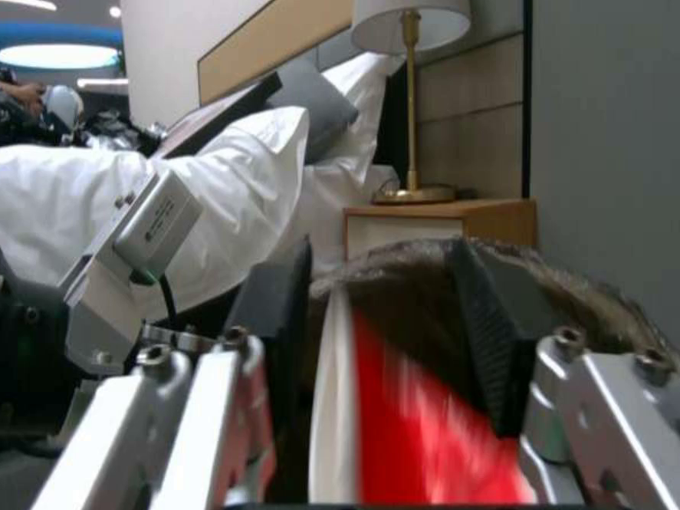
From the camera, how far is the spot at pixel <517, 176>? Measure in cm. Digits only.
96

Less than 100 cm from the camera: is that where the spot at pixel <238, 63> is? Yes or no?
no

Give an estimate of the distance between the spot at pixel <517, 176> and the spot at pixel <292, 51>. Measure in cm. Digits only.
113

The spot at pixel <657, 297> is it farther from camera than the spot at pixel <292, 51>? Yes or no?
no

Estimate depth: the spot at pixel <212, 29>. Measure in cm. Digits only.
227

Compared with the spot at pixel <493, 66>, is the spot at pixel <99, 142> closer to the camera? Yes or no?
no

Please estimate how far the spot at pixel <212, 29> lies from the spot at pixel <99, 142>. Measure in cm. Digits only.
130

